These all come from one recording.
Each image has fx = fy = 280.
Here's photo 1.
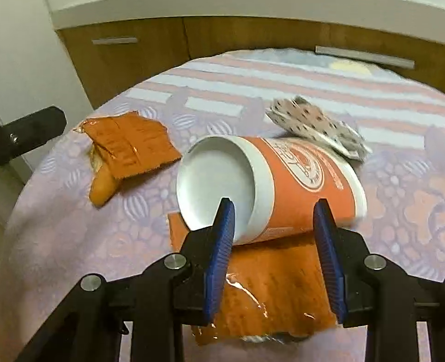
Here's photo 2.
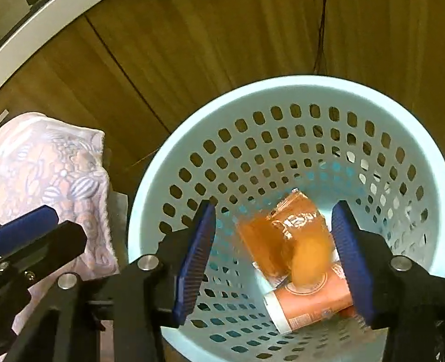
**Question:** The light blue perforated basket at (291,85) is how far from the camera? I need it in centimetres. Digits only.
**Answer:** 25.9

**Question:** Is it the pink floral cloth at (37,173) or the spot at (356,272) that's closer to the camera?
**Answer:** spot at (356,272)

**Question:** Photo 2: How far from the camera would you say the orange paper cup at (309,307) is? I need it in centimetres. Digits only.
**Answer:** 25.5

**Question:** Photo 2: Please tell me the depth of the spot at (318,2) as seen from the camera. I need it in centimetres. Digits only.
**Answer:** 46.3

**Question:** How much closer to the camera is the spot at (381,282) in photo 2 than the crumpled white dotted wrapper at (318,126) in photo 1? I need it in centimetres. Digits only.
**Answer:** 13.5

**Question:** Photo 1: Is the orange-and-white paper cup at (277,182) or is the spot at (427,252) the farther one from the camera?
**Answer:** spot at (427,252)

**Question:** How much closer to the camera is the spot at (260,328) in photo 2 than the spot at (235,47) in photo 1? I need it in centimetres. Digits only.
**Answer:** 14.1

